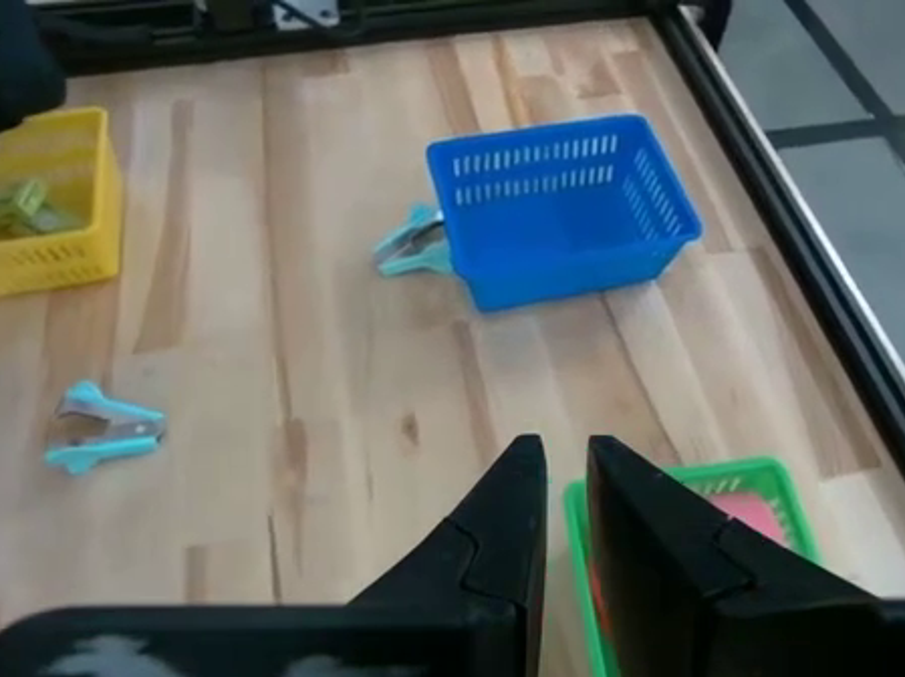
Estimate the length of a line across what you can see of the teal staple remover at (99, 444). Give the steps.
Real size ~ 4.1 cm
Edges: (89, 470), (119, 401)
Size in the image = sqrt((119 - 89)**2 + (470 - 401)**2) = 75 px
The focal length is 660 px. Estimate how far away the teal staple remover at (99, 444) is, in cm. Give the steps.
Distance = focal length * real size / size in the image = 660 * 4.1 / 75 = 36.1 cm
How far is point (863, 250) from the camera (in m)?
1.675
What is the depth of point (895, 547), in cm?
37.0
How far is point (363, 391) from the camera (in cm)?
40.1
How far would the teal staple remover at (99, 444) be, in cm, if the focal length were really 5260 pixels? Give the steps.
Distance = focal length * real size / size in the image = 5260 * 4.1 / 75 = 287.5 cm
